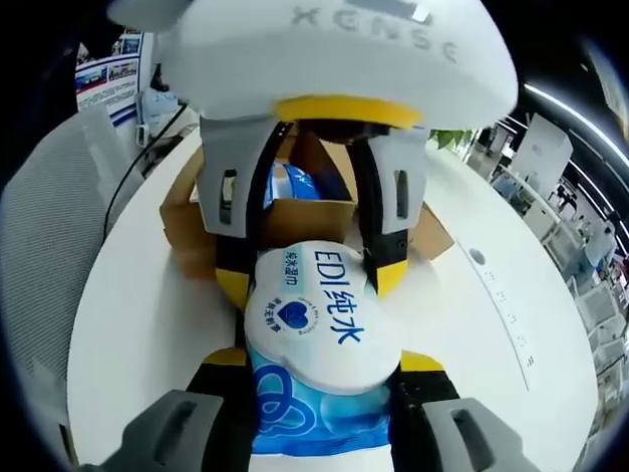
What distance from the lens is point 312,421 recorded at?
5.7cm

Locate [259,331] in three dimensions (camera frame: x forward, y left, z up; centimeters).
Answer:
(8.2, 2.4, -4.1)

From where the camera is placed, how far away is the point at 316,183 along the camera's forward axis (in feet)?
0.833

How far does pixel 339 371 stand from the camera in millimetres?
67

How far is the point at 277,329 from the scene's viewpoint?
0.271 feet

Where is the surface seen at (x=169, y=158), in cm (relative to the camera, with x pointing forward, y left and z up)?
(37.6, 33.1, 18.3)

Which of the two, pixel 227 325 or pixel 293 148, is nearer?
pixel 227 325

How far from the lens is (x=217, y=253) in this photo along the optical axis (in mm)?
105

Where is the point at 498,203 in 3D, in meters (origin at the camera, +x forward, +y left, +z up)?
(0.560, -0.676, 0.137)

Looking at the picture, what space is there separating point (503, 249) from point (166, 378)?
0.598m

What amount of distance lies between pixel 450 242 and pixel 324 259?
19.0 centimetres

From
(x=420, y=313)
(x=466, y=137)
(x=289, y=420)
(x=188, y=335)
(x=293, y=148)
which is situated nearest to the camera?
(x=289, y=420)

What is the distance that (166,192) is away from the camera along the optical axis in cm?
28.4

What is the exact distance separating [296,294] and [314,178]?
0.644ft

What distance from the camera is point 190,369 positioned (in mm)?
125

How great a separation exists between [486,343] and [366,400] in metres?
0.233

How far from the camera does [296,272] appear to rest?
0.375ft

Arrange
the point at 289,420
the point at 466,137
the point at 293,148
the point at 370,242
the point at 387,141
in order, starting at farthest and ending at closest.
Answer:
the point at 466,137 → the point at 293,148 → the point at 370,242 → the point at 387,141 → the point at 289,420

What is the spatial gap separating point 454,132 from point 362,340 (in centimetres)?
61.1

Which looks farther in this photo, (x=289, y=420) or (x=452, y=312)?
(x=452, y=312)

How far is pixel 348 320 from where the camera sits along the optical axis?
0.290ft

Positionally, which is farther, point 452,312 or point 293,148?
point 293,148

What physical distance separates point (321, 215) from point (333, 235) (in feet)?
0.077
